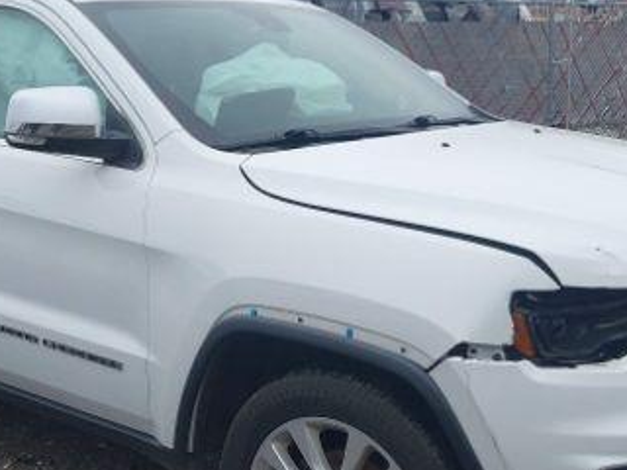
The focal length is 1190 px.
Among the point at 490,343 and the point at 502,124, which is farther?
the point at 502,124

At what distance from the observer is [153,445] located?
3.58 m

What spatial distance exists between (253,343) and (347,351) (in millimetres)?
383

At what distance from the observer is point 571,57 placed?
48.7 feet

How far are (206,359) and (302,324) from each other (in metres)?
0.38

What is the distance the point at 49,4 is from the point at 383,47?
144 cm

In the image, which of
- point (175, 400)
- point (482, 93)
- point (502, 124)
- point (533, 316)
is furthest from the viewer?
point (482, 93)

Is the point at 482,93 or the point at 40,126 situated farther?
the point at 482,93

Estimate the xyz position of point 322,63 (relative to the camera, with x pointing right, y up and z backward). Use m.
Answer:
(0.03, 0.61, -4.25)

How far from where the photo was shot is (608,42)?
50.7 feet

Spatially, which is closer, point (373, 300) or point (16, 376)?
point (373, 300)

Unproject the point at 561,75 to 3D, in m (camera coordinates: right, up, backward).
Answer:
(3.08, 1.98, -14.97)

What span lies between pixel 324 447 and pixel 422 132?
1.22 m

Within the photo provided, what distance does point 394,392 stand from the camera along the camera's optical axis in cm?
300

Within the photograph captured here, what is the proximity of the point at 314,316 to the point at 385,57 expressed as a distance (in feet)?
6.16

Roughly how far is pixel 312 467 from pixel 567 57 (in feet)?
40.9

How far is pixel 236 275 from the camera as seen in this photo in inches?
127

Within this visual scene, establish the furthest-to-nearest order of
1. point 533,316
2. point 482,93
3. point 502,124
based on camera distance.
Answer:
point 482,93, point 502,124, point 533,316

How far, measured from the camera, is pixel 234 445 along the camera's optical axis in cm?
330

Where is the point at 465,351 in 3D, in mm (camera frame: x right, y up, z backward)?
(357, -274, -2788)

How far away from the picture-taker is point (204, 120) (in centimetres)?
361

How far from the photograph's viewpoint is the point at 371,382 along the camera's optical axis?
3.04 m

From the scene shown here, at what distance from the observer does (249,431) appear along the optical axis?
10.7ft
